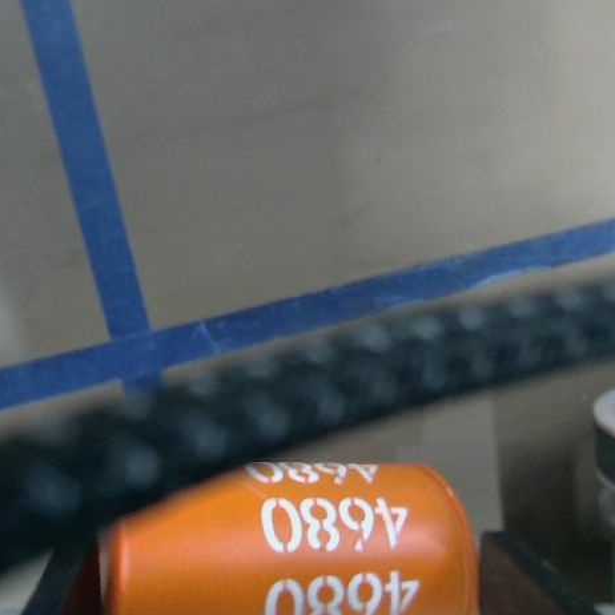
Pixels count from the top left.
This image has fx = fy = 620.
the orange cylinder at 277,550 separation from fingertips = 0.039 metres.
